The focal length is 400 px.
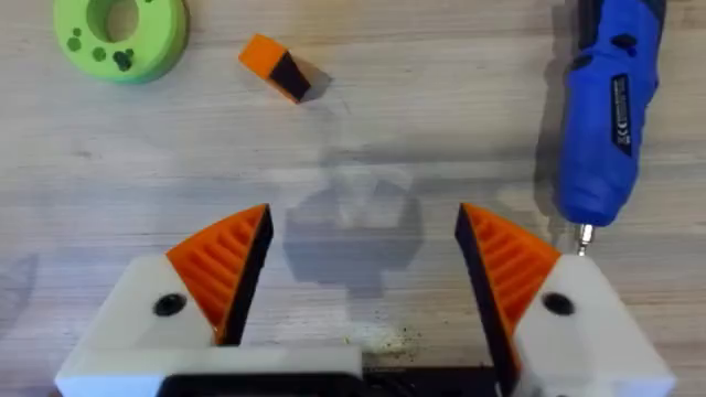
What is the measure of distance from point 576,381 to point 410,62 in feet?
0.80

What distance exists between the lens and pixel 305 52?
0.30m

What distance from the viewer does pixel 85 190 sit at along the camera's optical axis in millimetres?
310

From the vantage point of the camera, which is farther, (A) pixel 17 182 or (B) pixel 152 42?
(A) pixel 17 182

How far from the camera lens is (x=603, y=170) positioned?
0.828ft

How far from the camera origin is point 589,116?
0.26 meters

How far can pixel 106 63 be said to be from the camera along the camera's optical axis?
28.3 cm

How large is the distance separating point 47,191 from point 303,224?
20.0 cm

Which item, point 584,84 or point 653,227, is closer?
point 584,84

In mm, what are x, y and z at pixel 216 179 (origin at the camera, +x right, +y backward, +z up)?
(-107, -306, 10)

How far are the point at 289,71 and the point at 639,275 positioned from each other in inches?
11.37

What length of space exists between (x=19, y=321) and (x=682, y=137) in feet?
1.72

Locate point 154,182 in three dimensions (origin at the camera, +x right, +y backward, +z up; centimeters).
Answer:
(-15.5, -30.8, 0.8)

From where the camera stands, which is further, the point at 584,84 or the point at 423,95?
the point at 423,95

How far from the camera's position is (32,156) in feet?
1.02

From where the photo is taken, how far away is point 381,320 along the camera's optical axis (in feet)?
1.01

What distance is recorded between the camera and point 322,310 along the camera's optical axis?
0.31 metres
